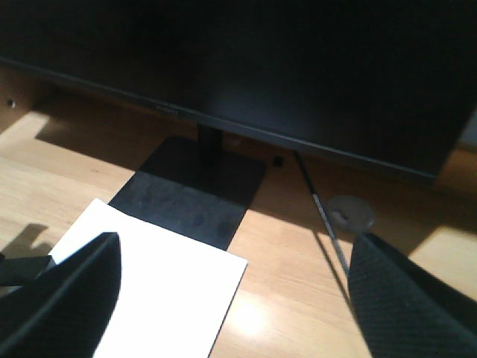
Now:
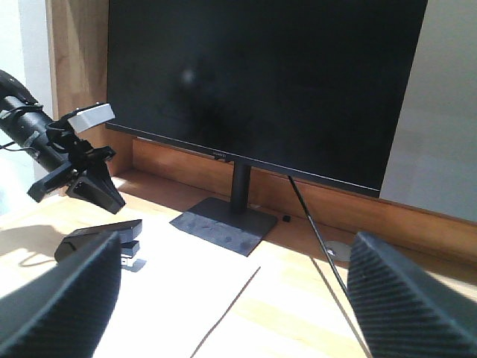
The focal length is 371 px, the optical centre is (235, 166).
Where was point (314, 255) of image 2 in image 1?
[319, 227]
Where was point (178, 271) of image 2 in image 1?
[131, 300]
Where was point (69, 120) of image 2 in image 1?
out of view
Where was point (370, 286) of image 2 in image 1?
on the gripper
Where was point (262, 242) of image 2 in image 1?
[247, 213]
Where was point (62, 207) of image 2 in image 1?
out of view
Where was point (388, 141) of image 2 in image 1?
[469, 103]
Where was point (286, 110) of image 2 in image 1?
[275, 41]
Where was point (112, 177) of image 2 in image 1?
[28, 115]
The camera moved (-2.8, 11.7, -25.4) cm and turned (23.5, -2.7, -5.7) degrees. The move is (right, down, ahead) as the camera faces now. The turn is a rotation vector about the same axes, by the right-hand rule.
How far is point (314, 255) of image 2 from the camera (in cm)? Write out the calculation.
Same point in image 1: (319, 227)
Lens distortion: small
With the camera's turn undone = (319, 227) rotated by (-23.5, 2.7, 5.7) degrees = (339, 419)
Disparity in y = 419 - 255 = 164 px
Pixels from centre = 419 - 166 = 253 px
Depth = (focal length × move down - pixels from centre × move ahead) / disparity = (371 × 11.7 - 253 × (-25.4)) / 164 = (4340.7 - (-6426.2)) / 164 = 10766.9 / 164 = 65.7 cm
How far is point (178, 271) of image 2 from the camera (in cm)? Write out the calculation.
Same point in image 1: (131, 300)
Lens distortion: small
With the camera's turn undone = (131, 300) rotated by (-23.5, 2.7, 5.7) degrees = (98, 497)
Disparity in y = 497 - 271 = 226 px
Pixels from centre = 497 - 166 = 331 px
Depth = (focal length × move down - pixels from centre × move ahead) / disparity = (371 × 11.7 - 331 × (-25.4)) / 226 = (4340.7 - (-8407.4)) / 226 = 12748.1 / 226 = 56.4 cm
